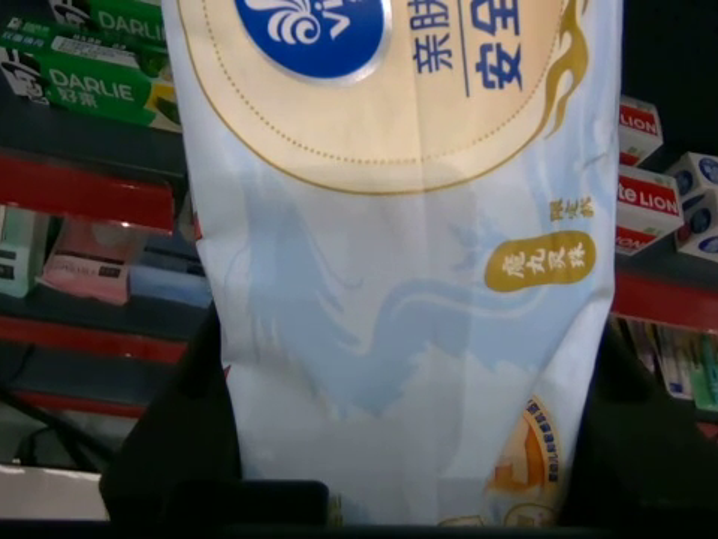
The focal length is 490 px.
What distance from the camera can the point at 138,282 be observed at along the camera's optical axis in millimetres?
707

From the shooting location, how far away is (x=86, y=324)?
27.14 inches

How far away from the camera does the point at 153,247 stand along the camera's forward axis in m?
0.72

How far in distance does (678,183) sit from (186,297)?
616 millimetres

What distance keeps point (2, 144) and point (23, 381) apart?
35.73 inches

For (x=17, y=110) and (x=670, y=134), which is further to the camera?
(x=670, y=134)

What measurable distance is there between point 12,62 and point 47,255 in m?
0.47

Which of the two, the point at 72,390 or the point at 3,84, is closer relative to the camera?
the point at 3,84

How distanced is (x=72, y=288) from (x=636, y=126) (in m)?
0.71

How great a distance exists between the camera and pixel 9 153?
32.2cm

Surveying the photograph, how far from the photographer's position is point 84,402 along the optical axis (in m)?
1.05

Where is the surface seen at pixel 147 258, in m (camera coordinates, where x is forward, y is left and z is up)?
(0.710, 0.310, 0.015)

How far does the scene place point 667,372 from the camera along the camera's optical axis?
2.810ft

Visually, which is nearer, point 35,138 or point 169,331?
point 35,138

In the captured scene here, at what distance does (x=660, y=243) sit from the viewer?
409 millimetres

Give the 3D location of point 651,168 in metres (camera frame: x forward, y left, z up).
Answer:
(0.411, -0.241, 0.084)

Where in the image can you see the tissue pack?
[400, 225]

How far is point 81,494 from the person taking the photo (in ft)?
3.03
